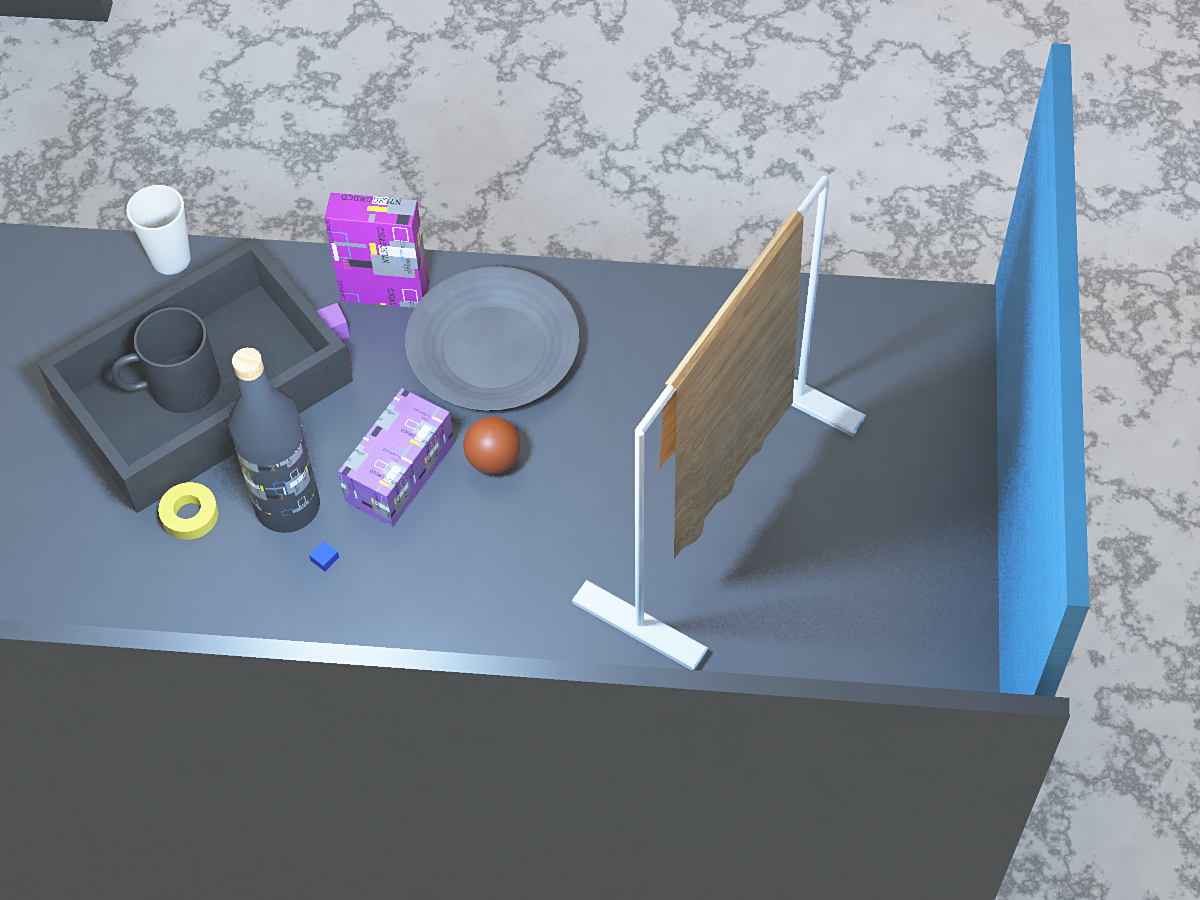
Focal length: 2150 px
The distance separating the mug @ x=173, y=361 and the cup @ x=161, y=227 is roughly 0.16 m.
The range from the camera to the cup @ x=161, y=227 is 2.57 m.
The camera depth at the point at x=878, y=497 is 2.48 m.
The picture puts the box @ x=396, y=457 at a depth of 2.44 m.
